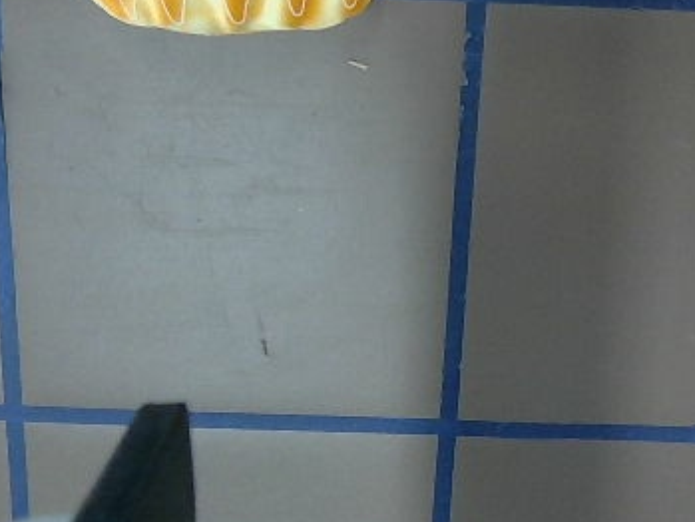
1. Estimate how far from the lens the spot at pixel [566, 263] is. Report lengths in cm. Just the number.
48
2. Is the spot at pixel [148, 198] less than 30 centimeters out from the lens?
nope
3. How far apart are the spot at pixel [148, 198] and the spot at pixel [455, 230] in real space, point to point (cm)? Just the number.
16
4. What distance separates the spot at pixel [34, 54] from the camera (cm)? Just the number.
46
